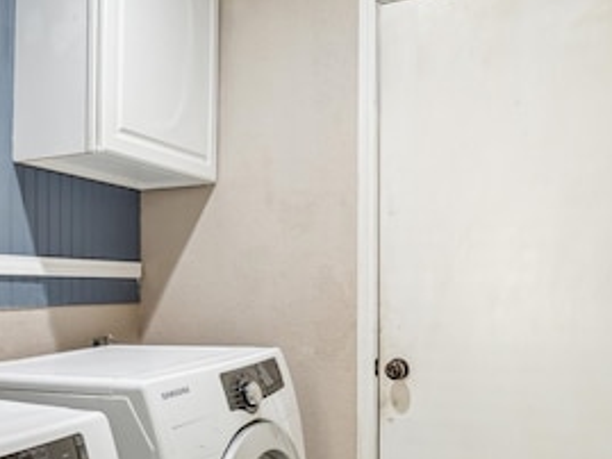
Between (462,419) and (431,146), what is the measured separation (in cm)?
82

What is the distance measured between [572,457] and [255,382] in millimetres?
902

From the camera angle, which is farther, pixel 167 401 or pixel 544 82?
pixel 544 82

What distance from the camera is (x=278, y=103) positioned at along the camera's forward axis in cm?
223

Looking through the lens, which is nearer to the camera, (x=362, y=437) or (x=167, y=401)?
(x=167, y=401)

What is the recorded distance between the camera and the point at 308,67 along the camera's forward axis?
220cm

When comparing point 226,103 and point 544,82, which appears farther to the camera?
point 226,103

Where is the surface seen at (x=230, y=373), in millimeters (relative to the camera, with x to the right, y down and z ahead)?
(-184, 348, 1502)

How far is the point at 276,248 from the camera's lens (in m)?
2.18

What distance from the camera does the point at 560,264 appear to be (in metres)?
1.85

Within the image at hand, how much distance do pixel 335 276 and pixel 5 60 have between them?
118 centimetres

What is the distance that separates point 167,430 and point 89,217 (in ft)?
3.64

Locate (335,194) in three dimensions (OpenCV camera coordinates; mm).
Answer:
(84, -106, 2121)

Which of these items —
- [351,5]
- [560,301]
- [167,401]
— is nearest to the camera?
[167,401]

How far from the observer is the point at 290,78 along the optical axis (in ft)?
7.28

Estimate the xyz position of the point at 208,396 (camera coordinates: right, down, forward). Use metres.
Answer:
(-0.22, 0.37, 1.37)

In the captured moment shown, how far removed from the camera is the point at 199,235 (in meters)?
2.29

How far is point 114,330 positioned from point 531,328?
1348mm

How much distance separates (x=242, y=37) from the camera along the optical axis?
2302 millimetres

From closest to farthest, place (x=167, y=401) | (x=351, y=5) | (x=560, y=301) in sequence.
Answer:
(x=167, y=401)
(x=560, y=301)
(x=351, y=5)

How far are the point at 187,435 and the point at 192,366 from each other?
0.67 ft

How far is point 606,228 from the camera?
181 centimetres

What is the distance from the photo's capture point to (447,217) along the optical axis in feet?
6.50
